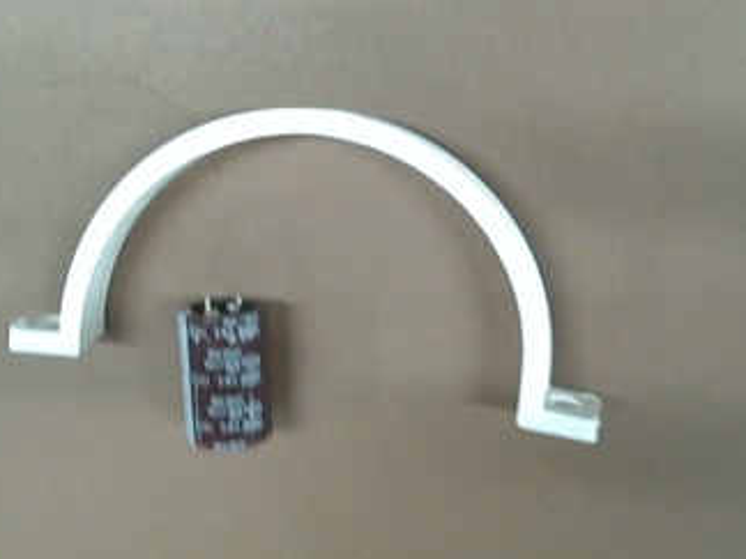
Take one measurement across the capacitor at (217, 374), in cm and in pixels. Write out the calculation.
True size ≈ 2.9 cm
Edges: (183, 377), (270, 371)
Apparent size = √((270 − 183)² + (377 − 371)²) = 87 px
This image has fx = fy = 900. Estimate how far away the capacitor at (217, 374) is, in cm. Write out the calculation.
Distance = focal length × true size ÷ apparent size = 900 × 2.9 ÷ 87 = 30.0 cm
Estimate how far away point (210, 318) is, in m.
0.288
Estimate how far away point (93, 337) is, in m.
0.311
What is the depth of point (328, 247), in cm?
30.4
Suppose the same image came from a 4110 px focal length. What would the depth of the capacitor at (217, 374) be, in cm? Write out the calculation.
Distance = focal length × true size ÷ apparent size = 4110 × 2.9 ÷ 87 = 137.0 cm
